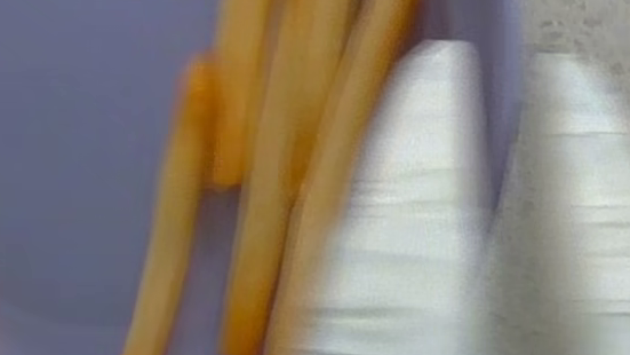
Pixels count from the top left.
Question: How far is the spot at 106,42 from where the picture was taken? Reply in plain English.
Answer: About 0.163 m.

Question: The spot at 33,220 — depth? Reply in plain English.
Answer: About 0.172 m from the camera.

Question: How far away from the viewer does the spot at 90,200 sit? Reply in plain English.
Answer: About 0.168 m.

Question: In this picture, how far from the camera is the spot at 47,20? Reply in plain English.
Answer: I'd say 0.166 m.

